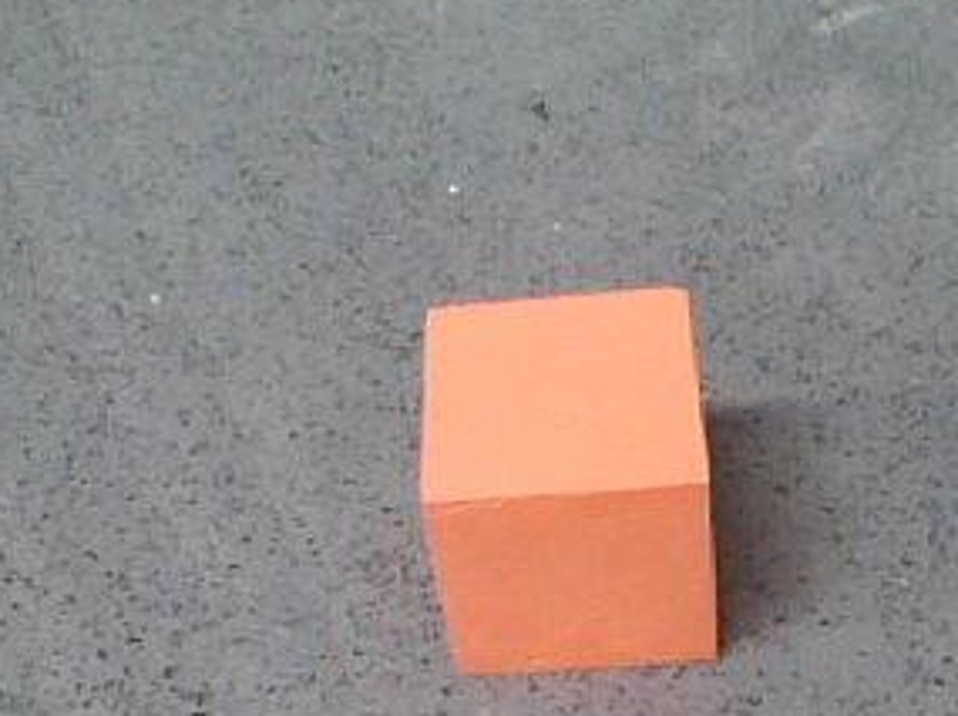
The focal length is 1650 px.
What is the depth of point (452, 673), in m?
0.378
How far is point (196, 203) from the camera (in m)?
0.506
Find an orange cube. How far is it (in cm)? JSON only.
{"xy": [566, 468], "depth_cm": 33.5}
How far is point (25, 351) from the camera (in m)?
0.465
